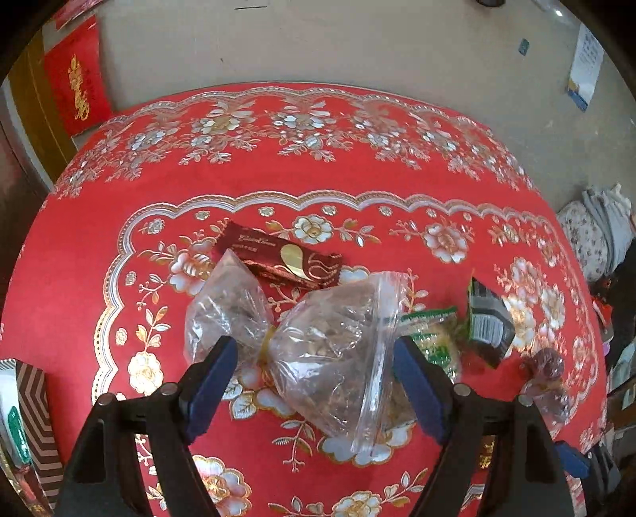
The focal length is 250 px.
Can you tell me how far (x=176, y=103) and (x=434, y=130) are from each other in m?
0.419

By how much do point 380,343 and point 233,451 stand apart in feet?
0.332

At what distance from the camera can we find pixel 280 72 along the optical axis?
321 mm

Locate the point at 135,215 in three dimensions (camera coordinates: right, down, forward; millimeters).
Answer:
(-158, -52, 169)

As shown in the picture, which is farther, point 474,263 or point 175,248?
point 474,263

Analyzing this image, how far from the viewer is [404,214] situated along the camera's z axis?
200mm

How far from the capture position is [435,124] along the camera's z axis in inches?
12.50

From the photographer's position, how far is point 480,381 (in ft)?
0.449

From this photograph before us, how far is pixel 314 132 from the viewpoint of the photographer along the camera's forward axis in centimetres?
24.6

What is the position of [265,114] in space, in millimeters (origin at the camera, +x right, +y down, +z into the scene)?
(-63, -204, 260)

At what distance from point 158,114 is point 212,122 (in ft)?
0.429

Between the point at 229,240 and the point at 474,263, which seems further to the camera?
the point at 474,263

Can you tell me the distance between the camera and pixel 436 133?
29.8 centimetres

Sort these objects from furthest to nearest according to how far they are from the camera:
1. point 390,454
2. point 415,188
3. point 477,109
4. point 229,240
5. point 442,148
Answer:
1. point 477,109
2. point 442,148
3. point 415,188
4. point 229,240
5. point 390,454

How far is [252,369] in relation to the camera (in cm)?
12.9

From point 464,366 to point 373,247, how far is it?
0.368ft

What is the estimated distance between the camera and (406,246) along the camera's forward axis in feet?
0.600
